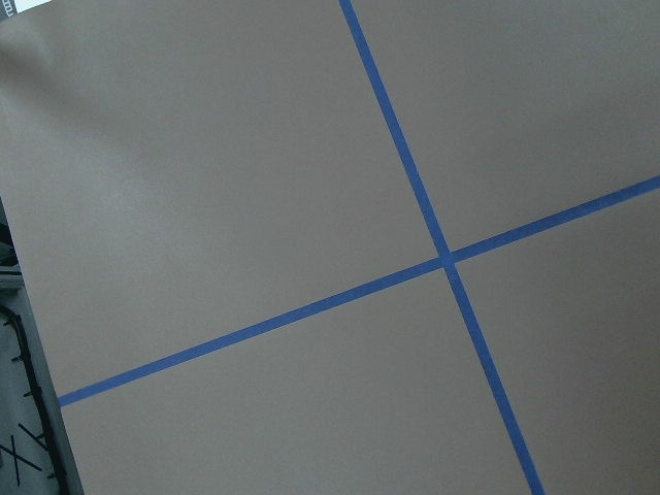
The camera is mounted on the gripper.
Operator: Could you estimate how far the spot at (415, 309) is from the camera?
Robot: 16.5 inches.
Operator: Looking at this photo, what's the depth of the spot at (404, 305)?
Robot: 16.6 inches.
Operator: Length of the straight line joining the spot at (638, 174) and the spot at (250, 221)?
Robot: 13.3 inches.
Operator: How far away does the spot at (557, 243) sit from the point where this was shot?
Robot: 15.9 inches.
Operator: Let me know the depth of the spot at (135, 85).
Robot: 18.8 inches.
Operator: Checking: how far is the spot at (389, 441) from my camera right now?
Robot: 16.4 inches.
